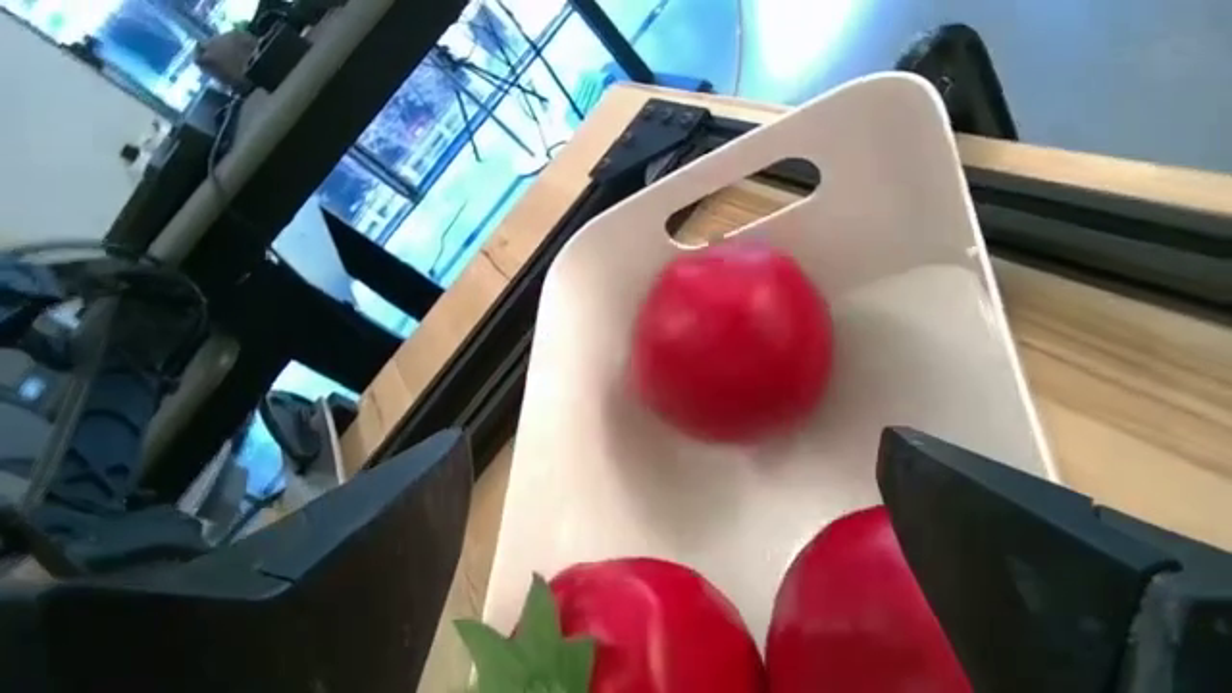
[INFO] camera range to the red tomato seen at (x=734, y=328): 185 mm.
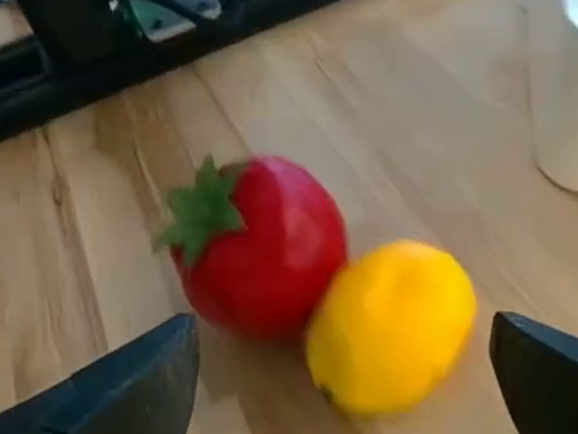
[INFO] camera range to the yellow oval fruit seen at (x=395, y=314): 161 mm.
